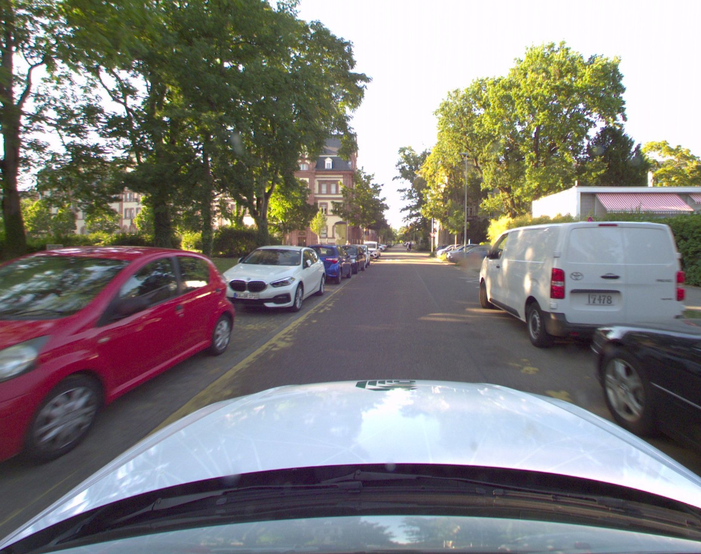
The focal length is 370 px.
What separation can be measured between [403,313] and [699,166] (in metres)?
54.4

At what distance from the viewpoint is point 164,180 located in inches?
584

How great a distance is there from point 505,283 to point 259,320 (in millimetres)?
4868

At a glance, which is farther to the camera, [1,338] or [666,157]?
[666,157]

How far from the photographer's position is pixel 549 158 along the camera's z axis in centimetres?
3866

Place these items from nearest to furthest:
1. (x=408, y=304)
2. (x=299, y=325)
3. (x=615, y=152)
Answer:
(x=299, y=325), (x=408, y=304), (x=615, y=152)

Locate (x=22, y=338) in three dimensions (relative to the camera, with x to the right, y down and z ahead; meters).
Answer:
(-2.27, 0.40, 2.81)

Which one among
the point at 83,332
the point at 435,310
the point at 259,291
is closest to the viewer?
the point at 83,332

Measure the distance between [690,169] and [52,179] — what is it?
237 ft

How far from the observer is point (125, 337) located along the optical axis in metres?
3.46

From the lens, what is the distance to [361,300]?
1015 centimetres

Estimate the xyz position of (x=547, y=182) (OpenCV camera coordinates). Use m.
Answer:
(21.27, -9.90, 36.76)

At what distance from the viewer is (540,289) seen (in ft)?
17.0

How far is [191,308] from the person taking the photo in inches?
175

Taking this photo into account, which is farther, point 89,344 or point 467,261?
point 467,261

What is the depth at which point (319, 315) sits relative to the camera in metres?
8.08

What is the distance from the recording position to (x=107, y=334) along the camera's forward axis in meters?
3.26

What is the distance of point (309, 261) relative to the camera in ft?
30.4

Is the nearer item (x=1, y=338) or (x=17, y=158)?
(x=1, y=338)

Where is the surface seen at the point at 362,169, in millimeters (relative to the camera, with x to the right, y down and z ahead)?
(1271, -10259, 34292)

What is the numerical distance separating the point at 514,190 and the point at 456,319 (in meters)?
43.9

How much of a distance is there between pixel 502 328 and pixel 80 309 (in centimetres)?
606

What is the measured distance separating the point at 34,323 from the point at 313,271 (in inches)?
275
